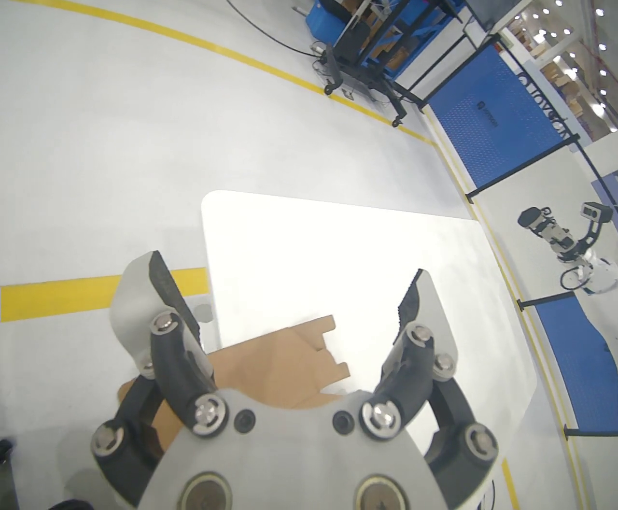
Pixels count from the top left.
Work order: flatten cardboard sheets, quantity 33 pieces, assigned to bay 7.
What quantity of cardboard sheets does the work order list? 33 pieces
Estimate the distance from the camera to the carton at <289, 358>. 25.5 centimeters.
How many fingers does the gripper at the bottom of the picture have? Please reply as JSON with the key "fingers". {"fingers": 2}
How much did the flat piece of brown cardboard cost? Can't tell from the photo.
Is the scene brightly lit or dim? Brightly lit.
